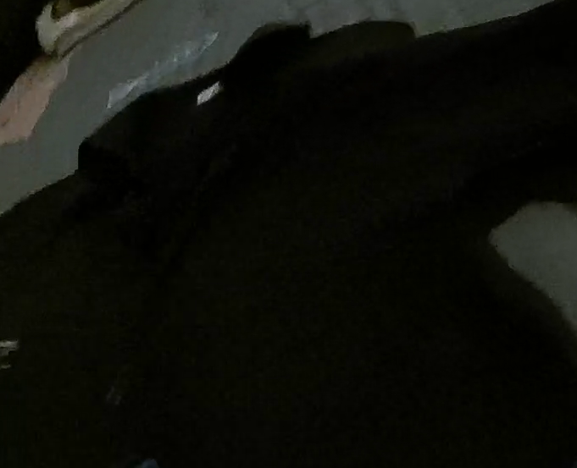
Depth to point (332,322), please.
Options: 22 cm | 33 cm
-> 33 cm
Is point (452,371) more in the foreground than point (253,373)?
Options: Yes | No
-> Yes
Is the camera more than 50 cm away from point (541,188)?
Options: Yes | No
-> No
What's the camera's distance to point (514,239)?
Options: 57 cm | 34 cm
-> 34 cm
Say the depth of point (452,85).
Options: 39 cm | 20 cm | 78 cm
-> 39 cm
What is the distance between the camera and point (309,278)?
Options: 23 cm | 36 cm
-> 36 cm
Give me the direct distance from point (309,278) to point (514,239).
Options: 5 cm | 8 cm | 12 cm
-> 12 cm
